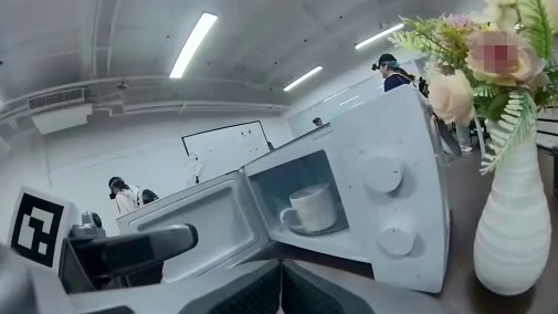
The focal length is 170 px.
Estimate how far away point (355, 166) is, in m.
0.18
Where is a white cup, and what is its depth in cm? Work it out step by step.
Location: (314, 211)
Opposite edges: (281, 219), (334, 202)
Span in pixels = sqrt((334 - 281)**2 + (219 - 202)**2) = 56 px
Actual span ~ 12.3 cm
Depth = focal length * actual span / span in pixels = 170 * 12.3 / 56 = 37.3 cm
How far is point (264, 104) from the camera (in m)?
4.85
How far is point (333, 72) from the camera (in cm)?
463.3
